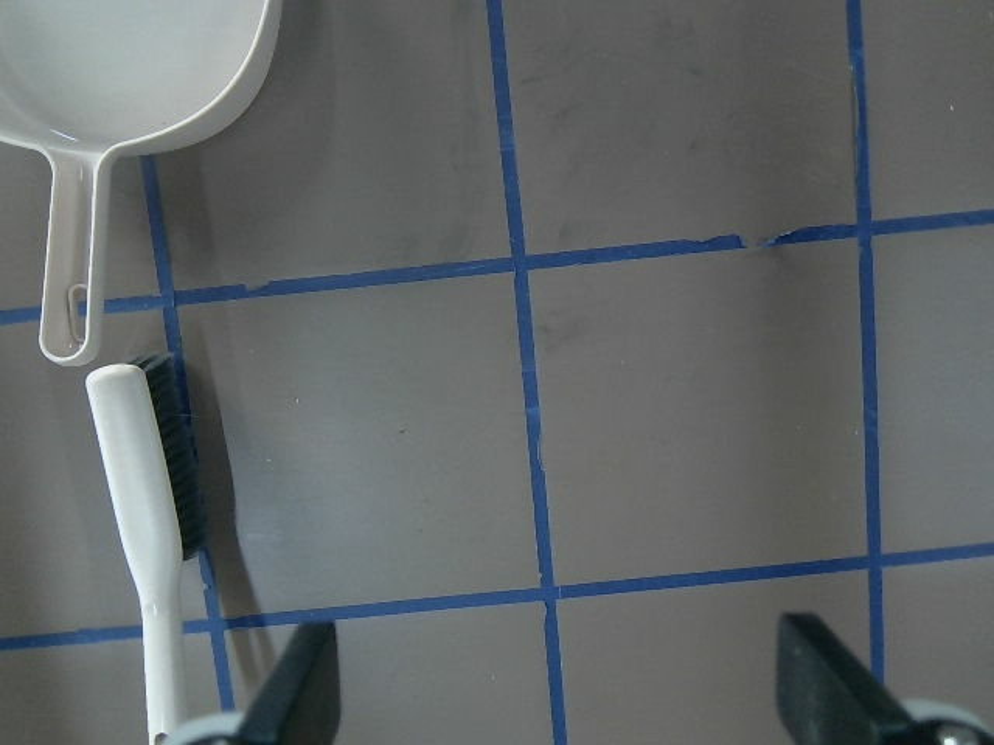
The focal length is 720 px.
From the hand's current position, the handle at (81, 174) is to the left.
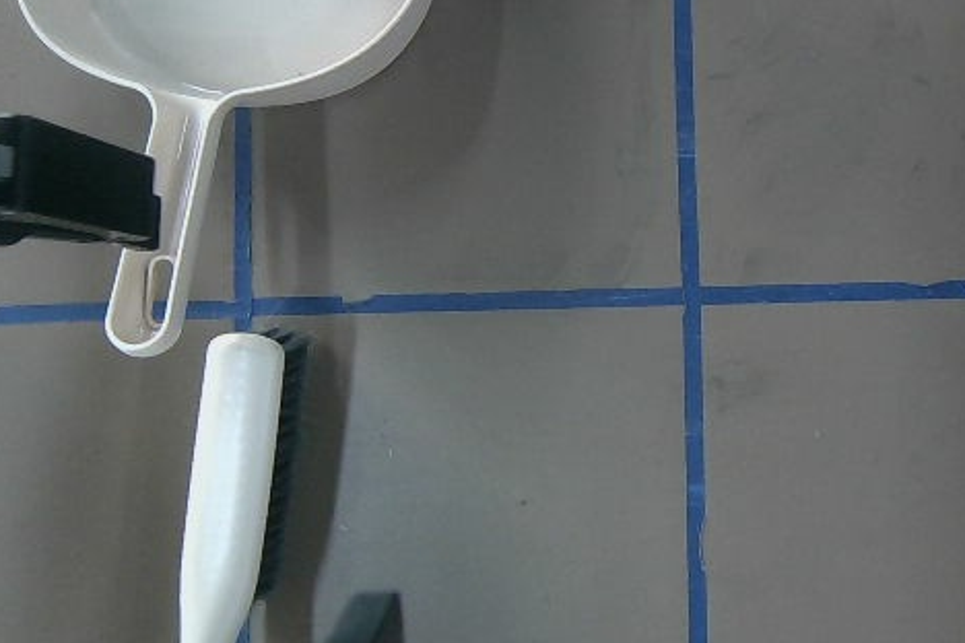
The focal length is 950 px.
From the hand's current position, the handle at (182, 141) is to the left.
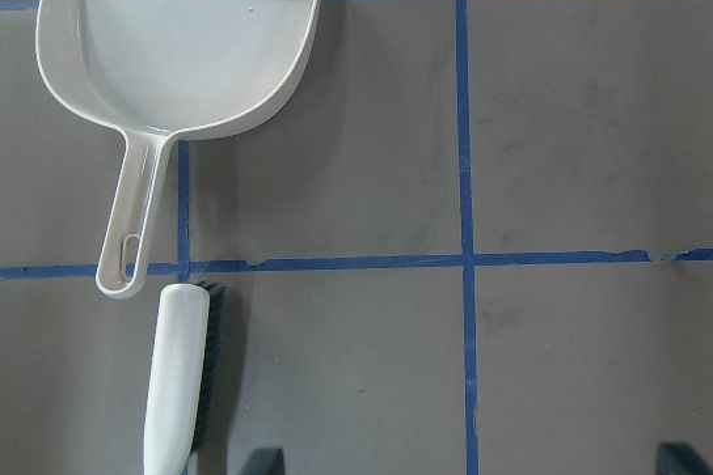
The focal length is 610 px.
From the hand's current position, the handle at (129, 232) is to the left.
